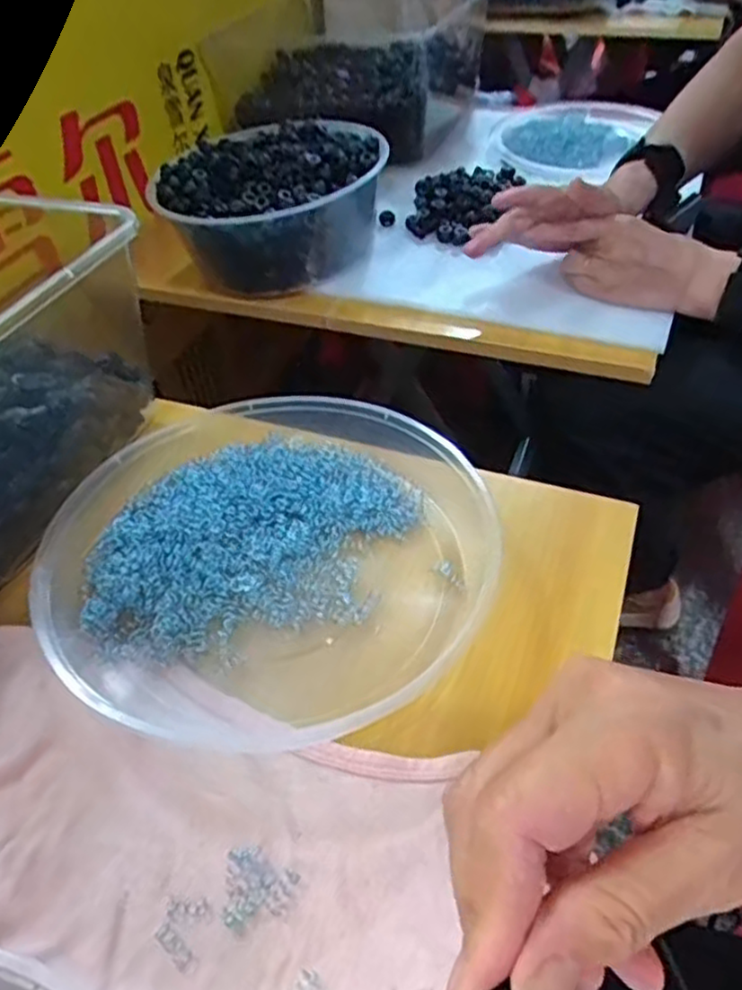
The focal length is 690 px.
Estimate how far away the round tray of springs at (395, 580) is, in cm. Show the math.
Edges: (30, 574), (499, 574)
Real size ≈ 25.5 cm
Size in pixels = 499 − 30 = 469 px
Distance = focal length × real size / size in pixels = 690 × 25.5 / 469 = 37.5 cm
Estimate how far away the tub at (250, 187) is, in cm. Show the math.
Edges: (146, 196), (376, 196)
Real size ≈ 23.6 cm
Size in pixels = 376 − 146 = 230 px
Distance = focal length × real size / size in pixels = 690 × 23.6 / 230 = 70.8 cm
